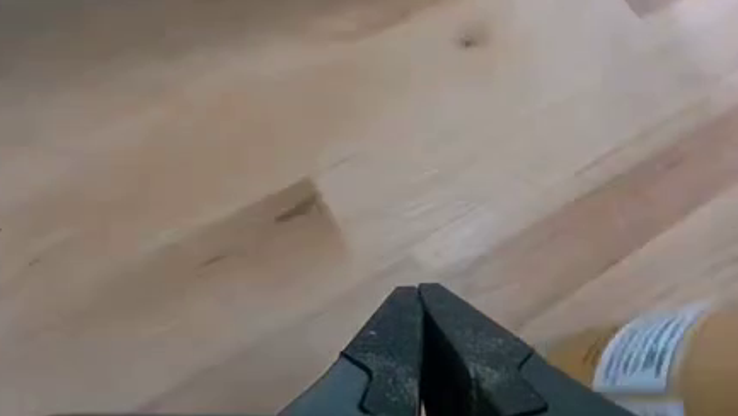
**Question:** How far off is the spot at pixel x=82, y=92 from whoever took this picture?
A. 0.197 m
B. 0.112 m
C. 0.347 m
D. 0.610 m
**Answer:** A

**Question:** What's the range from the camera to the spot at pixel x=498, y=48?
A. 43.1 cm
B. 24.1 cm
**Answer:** B

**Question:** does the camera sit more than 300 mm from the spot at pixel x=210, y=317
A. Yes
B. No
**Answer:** B

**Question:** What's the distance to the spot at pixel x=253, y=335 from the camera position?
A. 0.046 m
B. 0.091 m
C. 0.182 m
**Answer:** C

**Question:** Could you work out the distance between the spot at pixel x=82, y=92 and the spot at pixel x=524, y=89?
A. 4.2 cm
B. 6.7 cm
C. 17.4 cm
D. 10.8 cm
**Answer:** C

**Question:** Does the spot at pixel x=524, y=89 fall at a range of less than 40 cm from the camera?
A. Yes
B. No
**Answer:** A

